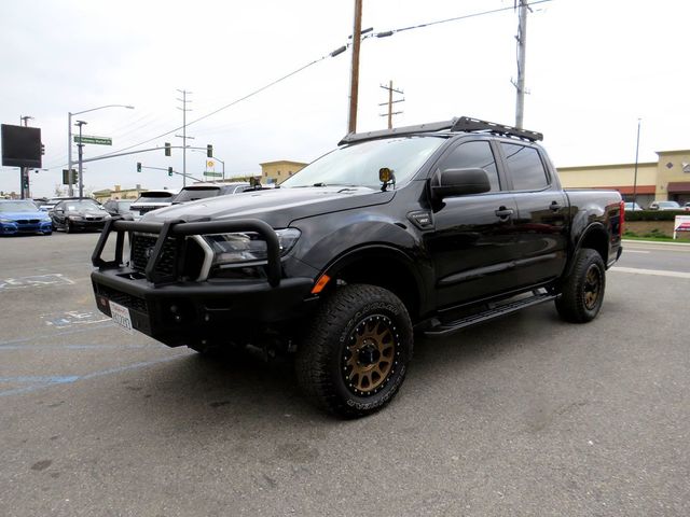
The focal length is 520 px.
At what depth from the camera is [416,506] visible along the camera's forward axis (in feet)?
7.36

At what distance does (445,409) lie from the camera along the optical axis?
3.22 metres

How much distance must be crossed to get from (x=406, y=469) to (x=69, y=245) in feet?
48.5

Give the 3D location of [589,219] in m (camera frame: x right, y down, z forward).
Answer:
(2.45, -0.39, 5.18)

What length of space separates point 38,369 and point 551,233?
4.44m

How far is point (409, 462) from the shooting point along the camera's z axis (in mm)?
2600

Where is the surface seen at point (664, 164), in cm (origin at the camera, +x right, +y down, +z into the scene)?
(3367, -994, 5441)

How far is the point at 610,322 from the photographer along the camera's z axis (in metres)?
5.36

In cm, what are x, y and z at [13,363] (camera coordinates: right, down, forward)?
(-271, 86, 422)

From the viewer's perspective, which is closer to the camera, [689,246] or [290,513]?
[290,513]

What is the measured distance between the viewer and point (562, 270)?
16.1ft

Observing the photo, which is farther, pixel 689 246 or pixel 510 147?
pixel 689 246

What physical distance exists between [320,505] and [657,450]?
1.78 metres

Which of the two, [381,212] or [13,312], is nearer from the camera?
[381,212]

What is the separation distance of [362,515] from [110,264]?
2.37 m

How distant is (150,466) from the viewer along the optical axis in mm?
2580

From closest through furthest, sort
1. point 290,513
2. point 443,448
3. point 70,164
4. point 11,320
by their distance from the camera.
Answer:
point 290,513 → point 443,448 → point 11,320 → point 70,164

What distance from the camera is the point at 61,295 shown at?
7137 mm

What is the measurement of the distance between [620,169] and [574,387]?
63362 millimetres

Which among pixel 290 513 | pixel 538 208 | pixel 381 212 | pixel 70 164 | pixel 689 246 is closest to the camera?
pixel 290 513

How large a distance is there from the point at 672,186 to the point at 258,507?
204ft

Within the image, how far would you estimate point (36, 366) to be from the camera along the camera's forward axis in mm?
4133

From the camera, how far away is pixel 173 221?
9.13 ft
